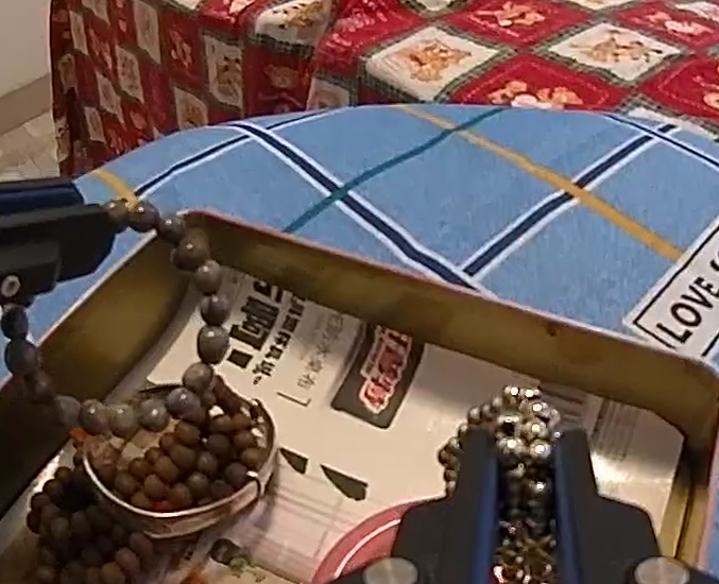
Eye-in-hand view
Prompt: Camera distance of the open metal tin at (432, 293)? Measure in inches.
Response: That's 8 in.

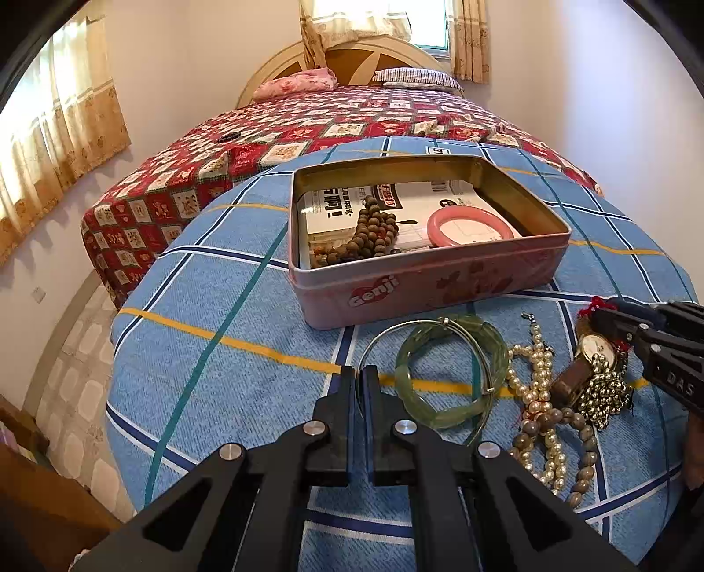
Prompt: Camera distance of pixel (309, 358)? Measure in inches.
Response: That's 6 in.

